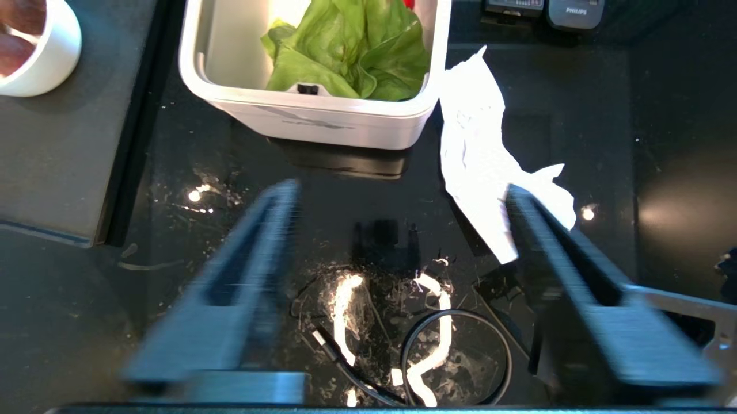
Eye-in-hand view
The tissue @ (478, 144) has a depth from the camera of 28.0 centimeters.
The distance between the camera and the box @ (323, 118) comes out to 21.2 centimeters.
The scene depth at the lettuce @ (350, 52) is 26.6 centimeters.
Point (98, 34) lies at roughly 30.8 centimeters from the camera.
